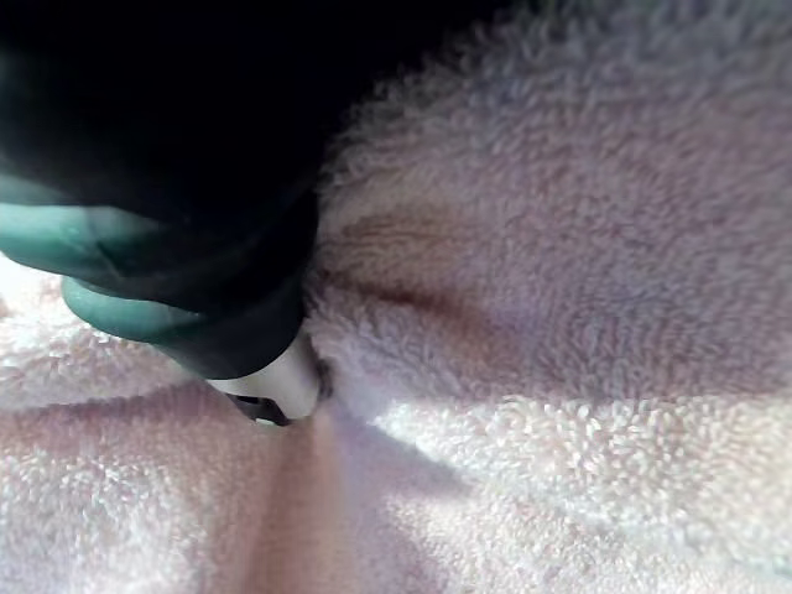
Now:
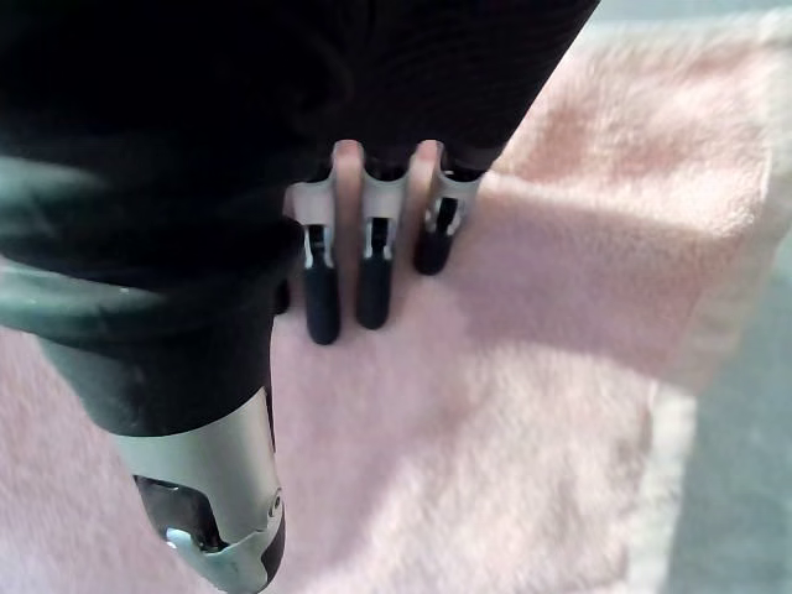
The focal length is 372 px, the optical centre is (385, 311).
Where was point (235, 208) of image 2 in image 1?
on the gripper
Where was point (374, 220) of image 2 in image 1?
moved
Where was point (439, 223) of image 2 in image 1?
moved
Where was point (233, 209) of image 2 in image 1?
on the gripper
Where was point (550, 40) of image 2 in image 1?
on the gripper
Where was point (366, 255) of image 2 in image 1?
moved
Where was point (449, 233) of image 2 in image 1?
moved
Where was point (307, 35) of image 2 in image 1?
on the gripper
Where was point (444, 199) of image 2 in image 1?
moved
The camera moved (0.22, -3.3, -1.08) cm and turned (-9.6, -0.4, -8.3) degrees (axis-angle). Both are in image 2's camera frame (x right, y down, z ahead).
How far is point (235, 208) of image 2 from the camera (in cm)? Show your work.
Same point in image 1: it moves with the camera, so can't triangulate
Depth by eye ~ 5.0 cm
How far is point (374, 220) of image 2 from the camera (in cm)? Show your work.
Same point in image 1: it moved, so can't triangulate
Depth by eye ~ 13.7 cm
